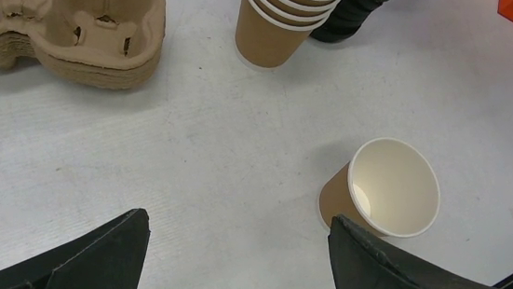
Where's the brown pulp cup carrier at <88, 16> relative to the claw, left or right? -> From what I can see, left.
How much further along its pointing direction must the tool tip go to reach the level of the brown pulp cup carrier at <88, 16>? -> Roughly 24.8 centimetres.
